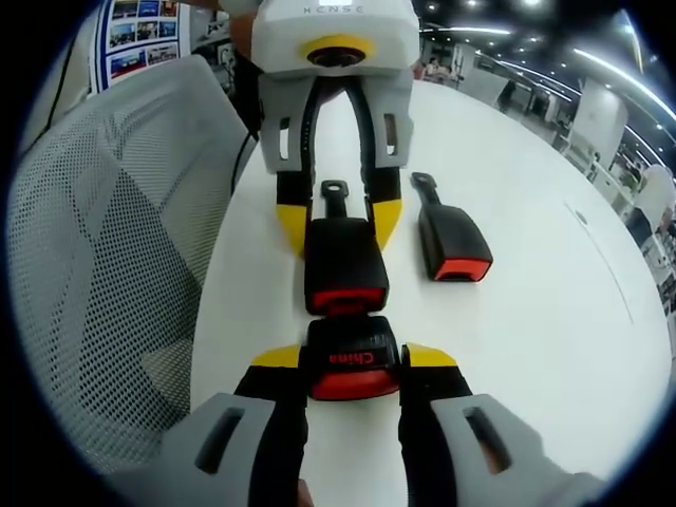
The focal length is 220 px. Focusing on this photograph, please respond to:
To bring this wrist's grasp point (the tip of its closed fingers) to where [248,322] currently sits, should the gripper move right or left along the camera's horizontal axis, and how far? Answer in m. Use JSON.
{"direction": "left", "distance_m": 0.070}

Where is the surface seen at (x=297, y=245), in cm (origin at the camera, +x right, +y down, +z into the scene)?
(-3.5, -0.6, 16.1)

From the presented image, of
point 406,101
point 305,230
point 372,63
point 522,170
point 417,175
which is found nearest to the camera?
point 372,63

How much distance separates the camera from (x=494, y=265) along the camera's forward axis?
0.622ft

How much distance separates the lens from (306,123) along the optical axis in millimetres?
117

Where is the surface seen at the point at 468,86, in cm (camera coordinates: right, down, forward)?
(85.9, -116.3, 104.8)

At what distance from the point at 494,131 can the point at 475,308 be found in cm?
60.9

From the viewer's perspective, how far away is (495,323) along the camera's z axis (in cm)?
14.8

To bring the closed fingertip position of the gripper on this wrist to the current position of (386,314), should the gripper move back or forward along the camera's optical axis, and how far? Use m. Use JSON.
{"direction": "forward", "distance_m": 0.026}

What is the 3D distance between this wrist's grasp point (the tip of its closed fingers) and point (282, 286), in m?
0.071

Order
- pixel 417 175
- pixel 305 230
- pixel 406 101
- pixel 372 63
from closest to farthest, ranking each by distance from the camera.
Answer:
1. pixel 372 63
2. pixel 406 101
3. pixel 305 230
4. pixel 417 175

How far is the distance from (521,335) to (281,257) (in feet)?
0.718

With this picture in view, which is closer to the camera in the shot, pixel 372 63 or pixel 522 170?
pixel 372 63

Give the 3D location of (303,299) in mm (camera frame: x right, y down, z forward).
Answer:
(-29, 33, 155)

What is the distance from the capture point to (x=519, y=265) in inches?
7.60

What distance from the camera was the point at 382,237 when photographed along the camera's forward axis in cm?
16.7

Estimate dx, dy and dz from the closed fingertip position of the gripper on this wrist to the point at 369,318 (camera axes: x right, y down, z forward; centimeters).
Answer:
(1.0, -2.3, 0.4)

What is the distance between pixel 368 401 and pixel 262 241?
0.495ft

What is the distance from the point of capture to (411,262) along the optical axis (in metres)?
0.184

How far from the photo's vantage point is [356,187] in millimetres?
239

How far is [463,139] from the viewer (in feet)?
1.238

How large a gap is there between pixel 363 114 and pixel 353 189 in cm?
11.7

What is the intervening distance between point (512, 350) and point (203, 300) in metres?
0.249

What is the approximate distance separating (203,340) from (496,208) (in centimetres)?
35.4

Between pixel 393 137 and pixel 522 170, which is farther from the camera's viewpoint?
pixel 522 170

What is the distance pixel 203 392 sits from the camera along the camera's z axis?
0.330ft

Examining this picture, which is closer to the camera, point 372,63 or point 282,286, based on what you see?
point 372,63
